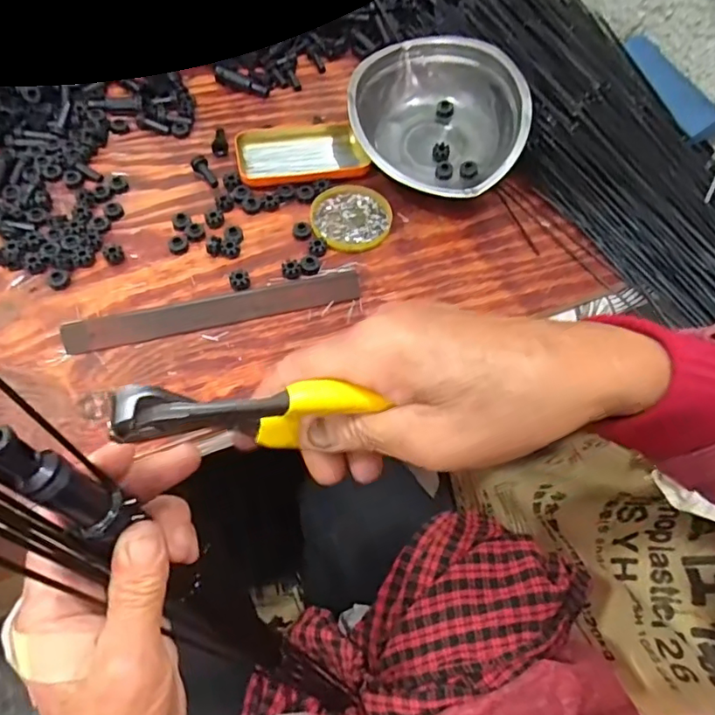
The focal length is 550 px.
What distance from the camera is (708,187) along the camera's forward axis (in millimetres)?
596

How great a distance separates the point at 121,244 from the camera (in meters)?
0.555

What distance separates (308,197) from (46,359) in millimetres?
302

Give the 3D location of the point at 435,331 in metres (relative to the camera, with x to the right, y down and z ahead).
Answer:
(0.029, -0.010, 0.206)

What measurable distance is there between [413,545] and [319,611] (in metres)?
0.149

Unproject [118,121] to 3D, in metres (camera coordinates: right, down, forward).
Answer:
(-0.281, -0.278, 0.646)

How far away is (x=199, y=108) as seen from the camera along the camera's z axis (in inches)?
26.48

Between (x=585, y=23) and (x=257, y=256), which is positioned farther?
(x=585, y=23)

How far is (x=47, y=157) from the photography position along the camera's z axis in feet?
1.985

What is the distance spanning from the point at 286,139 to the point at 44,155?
0.266 m

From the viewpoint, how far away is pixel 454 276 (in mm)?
552

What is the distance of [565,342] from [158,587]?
0.199m

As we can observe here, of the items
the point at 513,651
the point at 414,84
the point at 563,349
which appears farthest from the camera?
the point at 414,84

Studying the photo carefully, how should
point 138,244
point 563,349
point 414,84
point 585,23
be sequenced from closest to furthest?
point 563,349, point 138,244, point 414,84, point 585,23

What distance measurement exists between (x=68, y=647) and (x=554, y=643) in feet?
1.411

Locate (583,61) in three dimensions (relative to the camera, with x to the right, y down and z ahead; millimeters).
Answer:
(282, -369, 687)

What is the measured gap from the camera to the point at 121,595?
0.236m

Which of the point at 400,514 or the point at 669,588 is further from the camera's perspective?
the point at 669,588

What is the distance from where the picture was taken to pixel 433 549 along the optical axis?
53.5 centimetres

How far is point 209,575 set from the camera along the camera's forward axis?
1.037 metres

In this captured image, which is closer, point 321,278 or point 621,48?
point 321,278

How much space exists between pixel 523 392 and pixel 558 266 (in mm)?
411

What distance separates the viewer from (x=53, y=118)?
63.9cm
